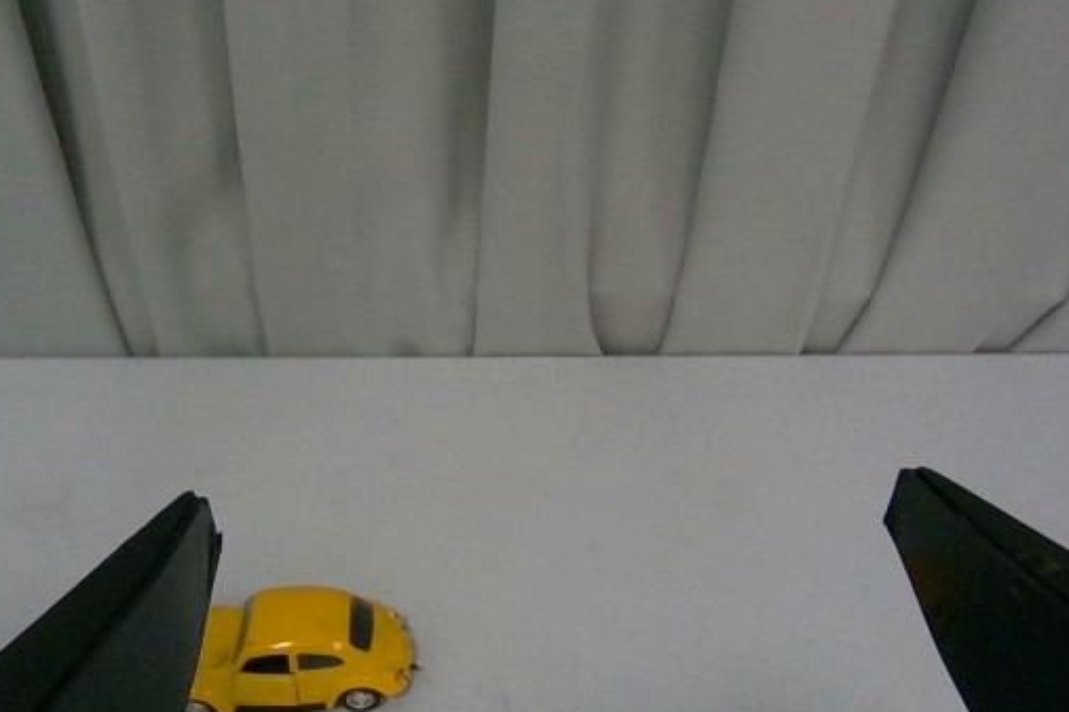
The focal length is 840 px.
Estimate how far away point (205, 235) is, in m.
0.533
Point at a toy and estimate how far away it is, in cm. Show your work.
Position in the image: (296, 651)
Edge pixels: (288, 588), (299, 711)
Size in the image = √((299 − 288)² + (711 − 588)²) = 123 px
True size ≈ 5.0 cm
Depth = focal length × true size ÷ size in the image = 840 × 5.0 ÷ 123 = 34.1 cm
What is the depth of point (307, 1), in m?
0.430
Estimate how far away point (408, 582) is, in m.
0.429
